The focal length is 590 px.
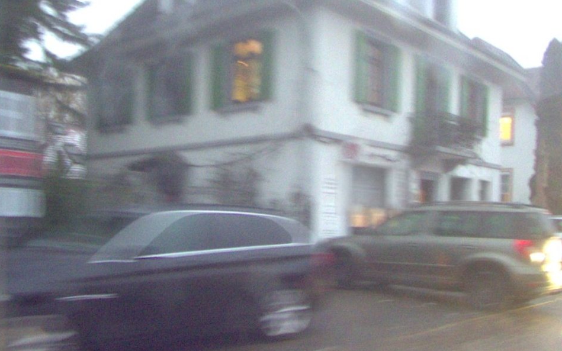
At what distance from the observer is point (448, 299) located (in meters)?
10.1

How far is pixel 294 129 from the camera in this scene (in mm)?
14045

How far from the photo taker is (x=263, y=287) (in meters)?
6.05

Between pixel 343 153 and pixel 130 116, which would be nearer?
pixel 343 153

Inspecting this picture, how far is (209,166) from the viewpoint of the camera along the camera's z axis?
1598 centimetres

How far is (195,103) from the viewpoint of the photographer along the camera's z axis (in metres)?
16.5

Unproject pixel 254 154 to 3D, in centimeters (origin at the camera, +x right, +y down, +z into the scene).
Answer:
(-69, -48, 1458)

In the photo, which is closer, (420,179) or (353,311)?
(353,311)

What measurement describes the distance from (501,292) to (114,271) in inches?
293

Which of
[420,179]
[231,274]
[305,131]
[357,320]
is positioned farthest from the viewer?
[420,179]

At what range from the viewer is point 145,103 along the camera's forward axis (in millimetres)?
17948

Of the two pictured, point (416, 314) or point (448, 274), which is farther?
point (448, 274)

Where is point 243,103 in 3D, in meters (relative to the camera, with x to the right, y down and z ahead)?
(-1.00, -1.76, 15.19)

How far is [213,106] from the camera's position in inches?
629

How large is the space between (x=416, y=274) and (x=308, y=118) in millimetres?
4965

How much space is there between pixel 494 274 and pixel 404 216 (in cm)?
173

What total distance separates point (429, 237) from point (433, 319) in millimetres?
2209

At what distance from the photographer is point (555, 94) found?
23.6 metres

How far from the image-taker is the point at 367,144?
15248mm

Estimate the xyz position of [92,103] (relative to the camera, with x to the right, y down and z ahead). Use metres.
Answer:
(-6.55, -2.41, 19.96)

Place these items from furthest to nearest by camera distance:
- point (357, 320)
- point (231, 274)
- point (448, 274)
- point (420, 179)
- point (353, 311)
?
point (420, 179)
point (448, 274)
point (353, 311)
point (357, 320)
point (231, 274)

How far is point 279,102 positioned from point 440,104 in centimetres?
647

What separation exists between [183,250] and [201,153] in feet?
35.6
